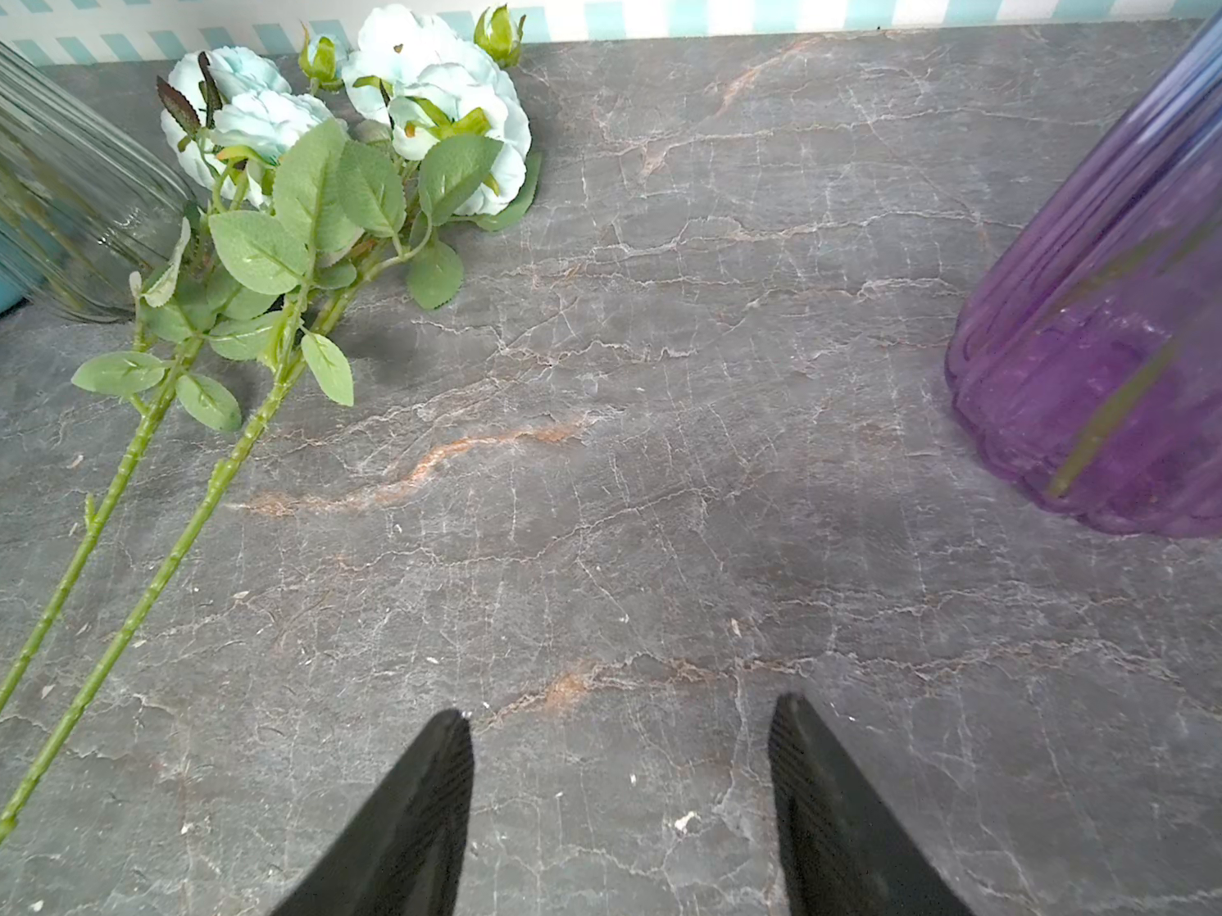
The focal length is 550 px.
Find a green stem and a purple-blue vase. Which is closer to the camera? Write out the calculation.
Green stem: at (96, 522), depth ≈ 26.5 cm
Purple-blue vase: at (1178, 358), depth ≈ 15.0 cm
Depths: 15.0 < 26.5
Closer to the camera: purple-blue vase
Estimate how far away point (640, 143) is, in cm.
33.2
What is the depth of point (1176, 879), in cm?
15.6
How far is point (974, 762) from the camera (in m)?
0.17
